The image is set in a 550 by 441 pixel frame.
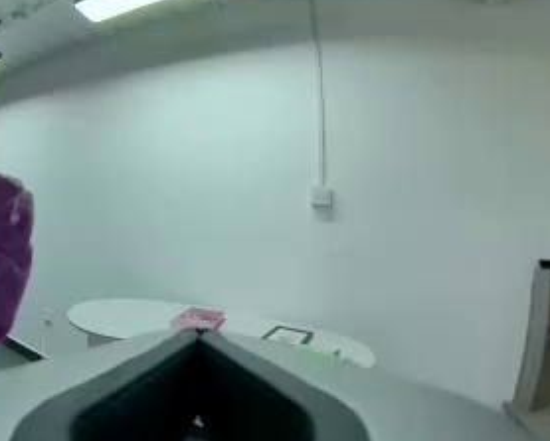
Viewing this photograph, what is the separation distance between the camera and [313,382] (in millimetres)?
82

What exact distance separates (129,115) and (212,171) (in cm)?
66.8

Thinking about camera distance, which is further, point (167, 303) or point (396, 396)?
point (167, 303)

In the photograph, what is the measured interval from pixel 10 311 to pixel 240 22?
70.00 inches

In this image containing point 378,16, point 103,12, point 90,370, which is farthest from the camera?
point 378,16

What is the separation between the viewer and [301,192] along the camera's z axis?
4.521ft

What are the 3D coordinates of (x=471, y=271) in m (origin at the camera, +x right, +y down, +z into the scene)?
(0.856, 0.229, 1.248)

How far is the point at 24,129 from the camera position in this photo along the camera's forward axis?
1728 mm

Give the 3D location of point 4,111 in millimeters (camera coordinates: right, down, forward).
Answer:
(-2287, -921, 1793)

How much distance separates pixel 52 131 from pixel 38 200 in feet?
1.697

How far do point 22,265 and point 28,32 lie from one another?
2438 millimetres

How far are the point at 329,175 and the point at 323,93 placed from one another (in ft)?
1.304

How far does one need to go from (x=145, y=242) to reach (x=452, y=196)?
1.492 meters

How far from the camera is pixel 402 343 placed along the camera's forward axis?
127.5 cm

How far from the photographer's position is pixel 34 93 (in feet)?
5.689

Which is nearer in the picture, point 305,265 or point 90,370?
point 90,370

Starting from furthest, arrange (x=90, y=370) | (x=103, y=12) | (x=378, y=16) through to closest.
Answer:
1. (x=378, y=16)
2. (x=103, y=12)
3. (x=90, y=370)

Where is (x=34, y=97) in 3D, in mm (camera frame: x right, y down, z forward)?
(-1850, -957, 1727)

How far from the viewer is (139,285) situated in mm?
1488

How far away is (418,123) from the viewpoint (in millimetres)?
1309

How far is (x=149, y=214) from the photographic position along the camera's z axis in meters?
1.499

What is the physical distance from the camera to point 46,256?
1618 mm

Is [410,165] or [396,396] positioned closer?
[396,396]
